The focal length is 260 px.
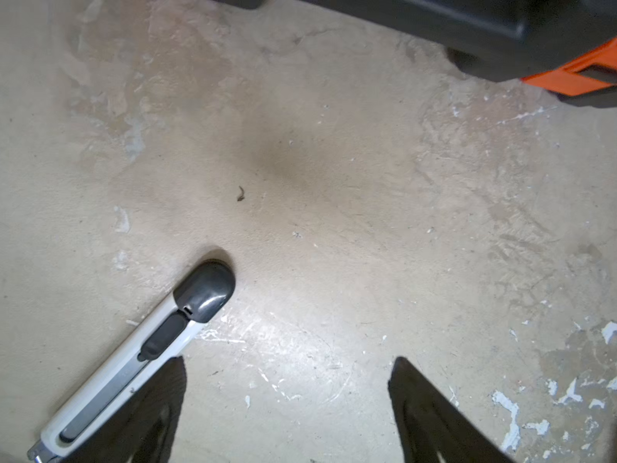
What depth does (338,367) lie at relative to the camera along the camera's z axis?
0.610 feet

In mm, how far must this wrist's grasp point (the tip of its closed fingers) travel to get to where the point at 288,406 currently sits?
110

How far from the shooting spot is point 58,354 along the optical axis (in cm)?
14.6

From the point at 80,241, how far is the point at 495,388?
0.31m

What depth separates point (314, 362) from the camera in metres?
0.18

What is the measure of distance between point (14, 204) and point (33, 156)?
0.089ft

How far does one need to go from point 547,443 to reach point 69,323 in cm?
37.5

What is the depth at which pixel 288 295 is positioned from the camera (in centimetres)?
17.0

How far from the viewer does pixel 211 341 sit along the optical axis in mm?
164

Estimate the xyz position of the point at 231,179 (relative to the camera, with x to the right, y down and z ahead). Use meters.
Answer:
(-0.047, -0.029, 0.151)

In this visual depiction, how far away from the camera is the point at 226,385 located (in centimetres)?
17.1

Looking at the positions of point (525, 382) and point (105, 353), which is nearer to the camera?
point (105, 353)

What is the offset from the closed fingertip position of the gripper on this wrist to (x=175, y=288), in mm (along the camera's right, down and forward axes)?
(-70, -18, 49)

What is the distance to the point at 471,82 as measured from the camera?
17.2cm

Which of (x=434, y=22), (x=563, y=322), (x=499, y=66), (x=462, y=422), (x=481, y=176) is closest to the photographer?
(x=462, y=422)

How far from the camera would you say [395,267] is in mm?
182

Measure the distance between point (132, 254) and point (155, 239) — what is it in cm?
1.6

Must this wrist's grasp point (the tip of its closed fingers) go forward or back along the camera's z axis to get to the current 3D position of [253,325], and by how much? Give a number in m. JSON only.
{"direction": "forward", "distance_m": 0.072}

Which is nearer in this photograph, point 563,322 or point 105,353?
point 105,353

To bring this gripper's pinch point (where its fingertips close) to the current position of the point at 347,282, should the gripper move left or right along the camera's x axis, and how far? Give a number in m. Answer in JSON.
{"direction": "right", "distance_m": 0.032}

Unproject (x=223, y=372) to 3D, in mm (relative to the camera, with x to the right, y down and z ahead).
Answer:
(-57, 87, 169)

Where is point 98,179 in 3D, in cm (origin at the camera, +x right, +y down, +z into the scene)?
(-11.9, -2.7, 13.6)

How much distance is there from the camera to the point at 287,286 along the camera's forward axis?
0.17m

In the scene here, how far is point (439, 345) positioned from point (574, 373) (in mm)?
128

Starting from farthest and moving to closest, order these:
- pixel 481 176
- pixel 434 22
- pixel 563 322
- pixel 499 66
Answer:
1. pixel 563 322
2. pixel 481 176
3. pixel 499 66
4. pixel 434 22

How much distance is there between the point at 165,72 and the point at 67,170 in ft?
0.24

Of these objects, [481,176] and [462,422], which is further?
[481,176]
